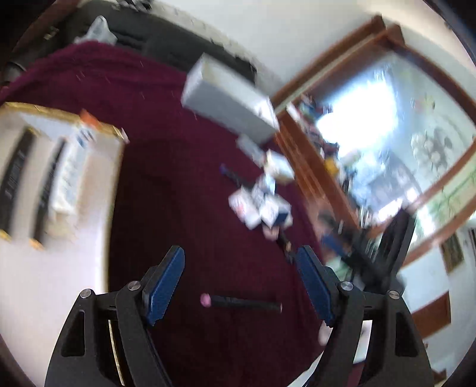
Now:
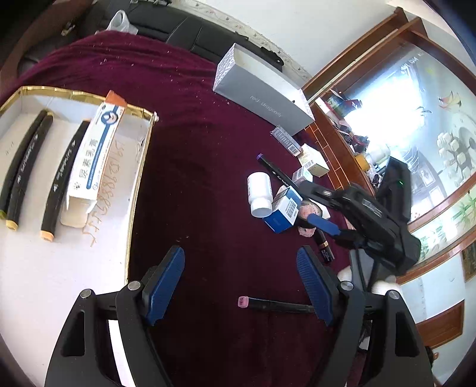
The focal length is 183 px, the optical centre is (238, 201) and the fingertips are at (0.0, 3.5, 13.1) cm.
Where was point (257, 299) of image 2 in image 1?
[221, 297]
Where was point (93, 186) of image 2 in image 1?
[72, 200]
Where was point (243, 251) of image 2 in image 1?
[208, 254]
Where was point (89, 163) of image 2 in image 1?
[68, 179]
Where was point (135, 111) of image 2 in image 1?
[107, 131]
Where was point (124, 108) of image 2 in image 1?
[97, 127]
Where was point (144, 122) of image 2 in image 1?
[115, 141]
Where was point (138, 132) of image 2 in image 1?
[110, 150]
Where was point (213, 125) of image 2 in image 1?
[180, 140]
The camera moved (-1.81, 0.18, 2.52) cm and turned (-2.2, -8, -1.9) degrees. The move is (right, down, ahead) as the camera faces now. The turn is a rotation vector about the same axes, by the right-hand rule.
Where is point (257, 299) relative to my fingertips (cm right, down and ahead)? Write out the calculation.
Same point in image 1: (221, 297)
Lens distortion: too large to triangulate
Depth by eye ≈ 17.9 cm
Right of the camera ≈ 2.1 cm
Down from the camera ≈ 10.8 cm
From the fingertips = (right, down, depth) - fingertips = (2.1, 10.8, 17.9) - (0.0, 3.5, 13.1) = (2.1, 7.3, 4.8) cm
Between the fingers? no
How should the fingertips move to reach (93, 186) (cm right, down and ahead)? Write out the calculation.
Same point in image 1: (72, 200)
Lens distortion: too large to triangulate
Depth by eye ≈ 12.1 cm
Right of the camera ≈ -12.5 cm
Down from the camera ≈ -1.3 cm
From the fingertips = (right, down, depth) - fingertips = (-12.5, -1.3, 12.1) - (0.0, 3.5, 13.1) = (-12.5, -4.8, -1.0) cm
Between the fingers? no
